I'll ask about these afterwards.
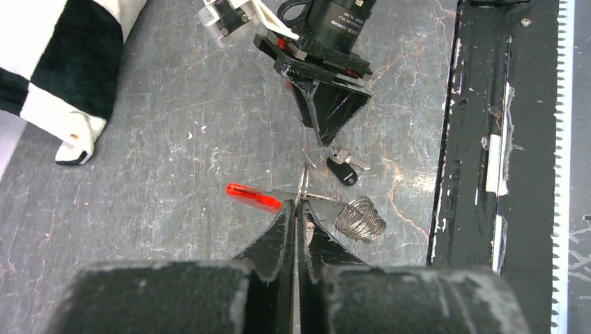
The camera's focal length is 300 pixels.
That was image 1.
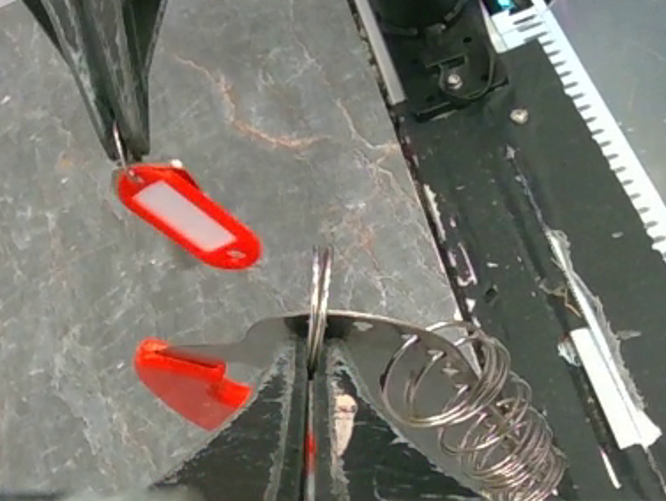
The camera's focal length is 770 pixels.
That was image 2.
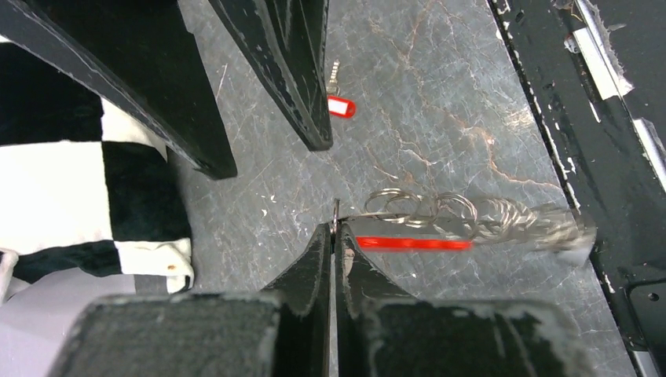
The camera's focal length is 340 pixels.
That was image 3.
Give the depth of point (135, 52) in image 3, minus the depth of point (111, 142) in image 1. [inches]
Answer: -14.8 inches
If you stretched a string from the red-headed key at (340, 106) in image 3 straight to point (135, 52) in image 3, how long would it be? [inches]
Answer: approximately 12.9 inches
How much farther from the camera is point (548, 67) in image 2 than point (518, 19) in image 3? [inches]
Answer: 7.5 inches
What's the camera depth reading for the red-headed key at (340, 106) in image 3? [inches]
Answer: approximately 16.8 inches
